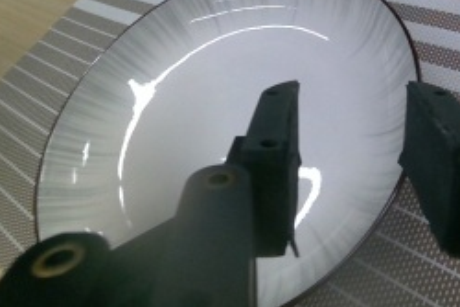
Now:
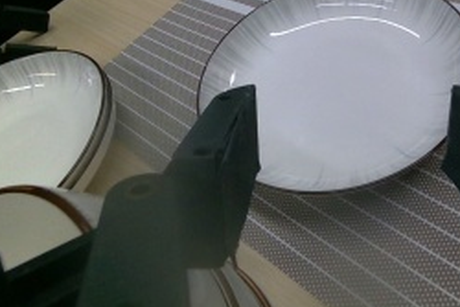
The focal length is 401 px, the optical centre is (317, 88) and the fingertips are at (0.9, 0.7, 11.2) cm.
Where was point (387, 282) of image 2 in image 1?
out of view
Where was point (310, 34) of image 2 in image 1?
[207, 51]
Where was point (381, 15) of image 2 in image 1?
[297, 18]
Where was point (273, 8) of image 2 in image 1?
[154, 21]
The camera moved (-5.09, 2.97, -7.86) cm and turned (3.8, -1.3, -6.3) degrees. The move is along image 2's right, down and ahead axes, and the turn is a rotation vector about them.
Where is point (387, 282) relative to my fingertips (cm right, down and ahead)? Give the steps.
In image 1: out of view, so can't triangulate
Depth ≈ 19.7 cm
Right of the camera = (x − centre x) × depth ÷ focal length = (387 − 317) × 19.7 ÷ 401 = 3.4 cm
Down from the camera = (y − centre y) × depth ÷ focal length = (282 − 88) × 19.7 ÷ 401 = 9.5 cm
Offset = (right, down, depth) − fingertips = (3.4, 9.5, 19.7) − (0.9, 0.7, 11.2) = (2.5, 8.8, 8.5) cm
Between the fingers? no
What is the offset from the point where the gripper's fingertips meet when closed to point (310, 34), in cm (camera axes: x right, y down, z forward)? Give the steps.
In image 1: (207, 51)
Lens distortion: small
Without the rotation = (207, 51) rotated by (-3.8, 1.3, 6.3) degrees = (220, 67)
Disparity in x = 220 − 310 = -90 px
Pixels from centre = 220 − 317 = -97 px
Depth = (focal length × move right − pixels from centre × move ahead) ÷ disparity = (401 × (-5.09) − (-97) × (-7.86)) ÷ (-90) = (-2041.09 − 762.42) ÷ (-90) = -2803.51 ÷ (-90) = 31.2 cm
Right of the camera = (x − centre x) × depth ÷ focal length = (310 − 317) × 31.2 ÷ 401 = -0.5 cm
Down from the camera = (y − centre y) × depth ÷ focal length = (34 − 88) × 31.2 ÷ 401 = -4.2 cm
Offset = (right, down, depth) − fingertips = (-0.5, -4.2, 31.2) − (0.9, 0.7, 11.2) = (-1.4, -4.9, 20.0) cm
Between the fingers? no
